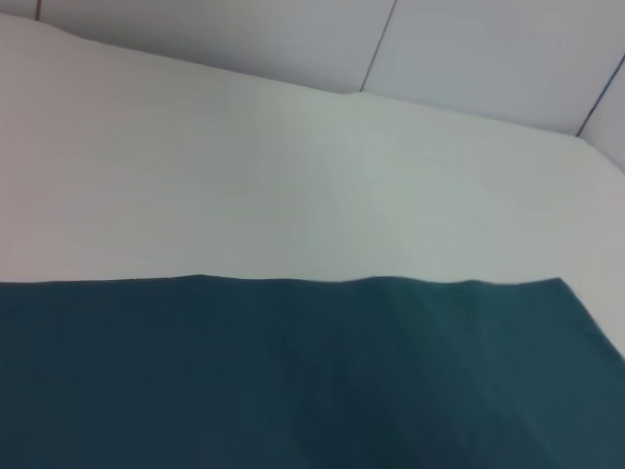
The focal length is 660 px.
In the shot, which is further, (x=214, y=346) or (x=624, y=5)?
(x=624, y=5)

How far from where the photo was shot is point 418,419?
41.3 cm

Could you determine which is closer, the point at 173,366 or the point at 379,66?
the point at 173,366

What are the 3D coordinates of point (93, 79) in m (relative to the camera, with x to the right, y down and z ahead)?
(-0.210, -0.149, 0.636)

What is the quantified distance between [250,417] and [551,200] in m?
0.52

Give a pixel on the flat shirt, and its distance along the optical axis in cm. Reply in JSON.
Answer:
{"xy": [287, 395], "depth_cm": 39.3}

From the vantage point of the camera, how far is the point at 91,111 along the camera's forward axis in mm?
587

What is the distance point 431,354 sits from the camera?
0.47 m

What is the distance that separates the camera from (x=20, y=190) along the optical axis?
1.530 feet

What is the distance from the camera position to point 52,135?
53.6 cm

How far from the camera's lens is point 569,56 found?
2.986 feet

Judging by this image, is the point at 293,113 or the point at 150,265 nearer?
the point at 150,265

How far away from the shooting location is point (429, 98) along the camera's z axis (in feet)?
2.91

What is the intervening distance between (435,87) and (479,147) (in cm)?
11.0

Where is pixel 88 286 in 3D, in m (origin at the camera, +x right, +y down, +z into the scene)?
(-0.139, 0.032, 0.410)

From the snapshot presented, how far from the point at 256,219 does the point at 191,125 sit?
14.8 cm

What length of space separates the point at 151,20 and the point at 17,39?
0.14 m

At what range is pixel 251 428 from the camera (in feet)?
1.20
